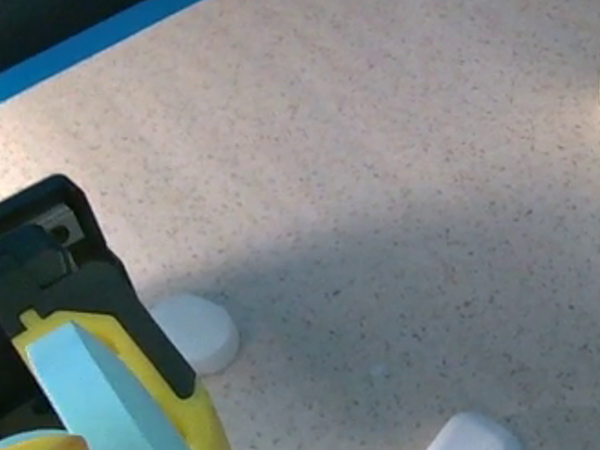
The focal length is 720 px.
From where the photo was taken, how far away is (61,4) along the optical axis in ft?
2.45

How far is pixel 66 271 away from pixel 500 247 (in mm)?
347

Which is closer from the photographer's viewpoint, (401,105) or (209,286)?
(209,286)

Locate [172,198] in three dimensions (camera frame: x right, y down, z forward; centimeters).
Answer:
(-9.5, -2.1, 56.3)

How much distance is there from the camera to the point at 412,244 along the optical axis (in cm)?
48.2

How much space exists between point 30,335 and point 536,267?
0.35m

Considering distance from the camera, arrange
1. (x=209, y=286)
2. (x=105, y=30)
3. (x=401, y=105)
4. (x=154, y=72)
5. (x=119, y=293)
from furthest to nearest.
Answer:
(x=105, y=30) > (x=154, y=72) > (x=401, y=105) > (x=209, y=286) > (x=119, y=293)

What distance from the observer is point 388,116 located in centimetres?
56.9

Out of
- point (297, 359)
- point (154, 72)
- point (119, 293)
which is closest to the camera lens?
point (119, 293)

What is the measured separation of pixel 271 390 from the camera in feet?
1.43

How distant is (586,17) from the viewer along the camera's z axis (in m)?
0.59

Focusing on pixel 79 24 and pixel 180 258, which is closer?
pixel 180 258

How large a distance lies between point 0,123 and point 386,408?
458mm

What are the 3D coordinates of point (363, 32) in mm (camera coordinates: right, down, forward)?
(58, -177, 650)

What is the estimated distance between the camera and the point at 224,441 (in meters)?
0.16

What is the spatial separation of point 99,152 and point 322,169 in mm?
197

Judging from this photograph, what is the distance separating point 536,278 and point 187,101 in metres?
0.35

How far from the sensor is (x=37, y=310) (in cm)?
16.2

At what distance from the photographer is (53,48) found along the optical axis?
758mm

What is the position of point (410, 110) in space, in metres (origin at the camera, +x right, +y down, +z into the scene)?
(0.089, -0.092, 0.568)

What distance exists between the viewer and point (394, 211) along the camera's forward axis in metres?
0.50

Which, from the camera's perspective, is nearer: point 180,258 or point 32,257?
point 32,257

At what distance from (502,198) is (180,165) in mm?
256
